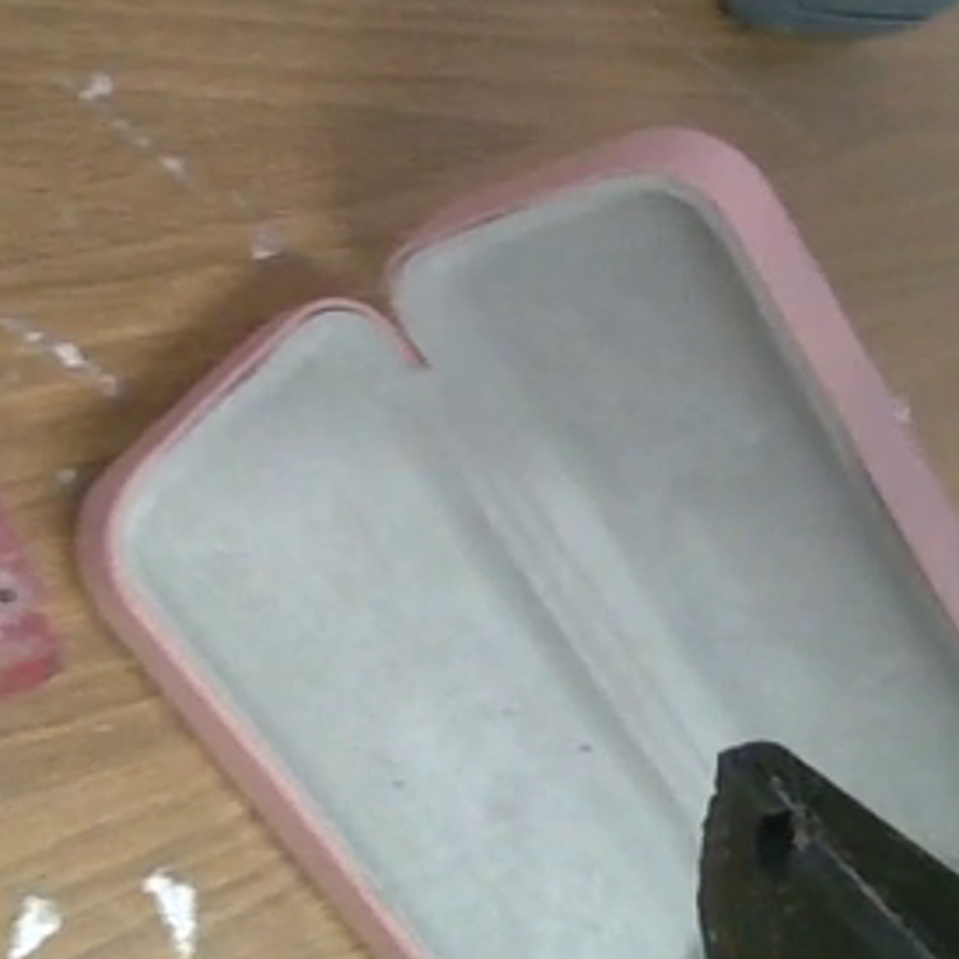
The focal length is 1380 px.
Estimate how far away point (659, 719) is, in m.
0.28
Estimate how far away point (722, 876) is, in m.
0.10
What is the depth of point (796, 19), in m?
0.32
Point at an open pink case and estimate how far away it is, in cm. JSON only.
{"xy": [607, 544], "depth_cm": 26.3}
